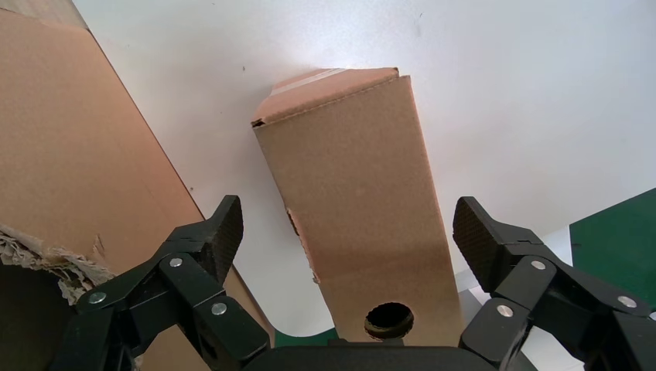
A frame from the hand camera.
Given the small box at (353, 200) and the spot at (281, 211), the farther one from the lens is the spot at (281, 211).
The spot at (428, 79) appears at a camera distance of 0.35 meters.
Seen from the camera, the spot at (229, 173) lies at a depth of 0.37 meters.
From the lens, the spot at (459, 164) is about 0.40 meters away.
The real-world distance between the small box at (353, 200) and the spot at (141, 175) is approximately 0.24 meters.
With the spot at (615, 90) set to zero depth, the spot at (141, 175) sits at -0.10 meters.
